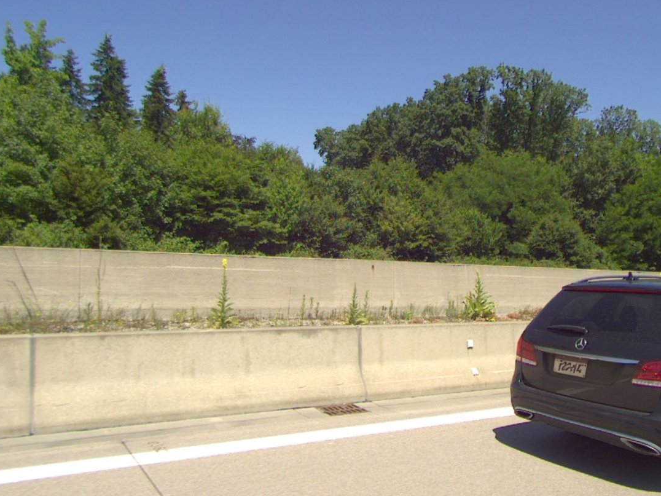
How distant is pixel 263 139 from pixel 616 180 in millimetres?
35886

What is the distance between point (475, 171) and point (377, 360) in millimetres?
56211

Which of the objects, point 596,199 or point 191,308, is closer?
point 191,308

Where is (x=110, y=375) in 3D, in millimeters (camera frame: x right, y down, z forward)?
(-2117, 1178, 5817)

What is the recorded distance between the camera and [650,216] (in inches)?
1956

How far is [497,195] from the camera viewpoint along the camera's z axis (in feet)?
174

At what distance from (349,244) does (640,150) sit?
3465 cm

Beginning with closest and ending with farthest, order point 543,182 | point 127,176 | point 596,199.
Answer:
point 127,176
point 543,182
point 596,199

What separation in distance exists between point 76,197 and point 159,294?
2101 cm

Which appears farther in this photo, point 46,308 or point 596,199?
point 596,199

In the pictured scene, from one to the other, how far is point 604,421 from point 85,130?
3154 cm

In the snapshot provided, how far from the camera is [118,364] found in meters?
5.89

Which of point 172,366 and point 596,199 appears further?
point 596,199

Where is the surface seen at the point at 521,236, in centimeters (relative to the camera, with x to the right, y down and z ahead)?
(1649, -92, 5204)

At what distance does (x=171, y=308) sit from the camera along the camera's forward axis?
8.33 m

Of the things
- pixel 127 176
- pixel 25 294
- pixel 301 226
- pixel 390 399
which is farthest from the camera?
pixel 301 226

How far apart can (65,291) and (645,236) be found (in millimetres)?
51846

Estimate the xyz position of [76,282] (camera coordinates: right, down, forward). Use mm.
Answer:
(-3259, 431, 7817)

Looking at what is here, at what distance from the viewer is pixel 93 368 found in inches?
227

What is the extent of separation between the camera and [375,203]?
37.9 meters

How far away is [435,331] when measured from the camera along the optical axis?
3169 mm

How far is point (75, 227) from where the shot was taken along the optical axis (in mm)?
26584

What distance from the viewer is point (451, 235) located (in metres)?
39.0
